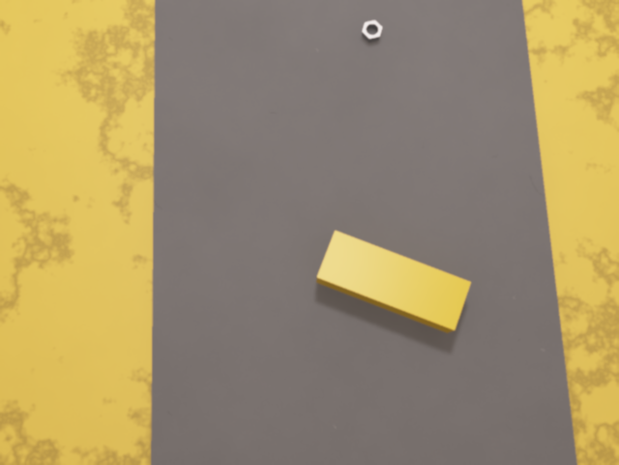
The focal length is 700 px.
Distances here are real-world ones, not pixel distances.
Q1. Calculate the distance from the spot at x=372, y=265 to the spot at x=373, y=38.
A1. About 0.128 m

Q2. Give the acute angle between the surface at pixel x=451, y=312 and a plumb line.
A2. About 90°

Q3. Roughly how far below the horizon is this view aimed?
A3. About 77°

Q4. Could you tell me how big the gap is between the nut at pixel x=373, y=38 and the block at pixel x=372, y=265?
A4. About 0.111 m

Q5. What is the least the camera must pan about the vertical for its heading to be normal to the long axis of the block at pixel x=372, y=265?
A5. About 21°

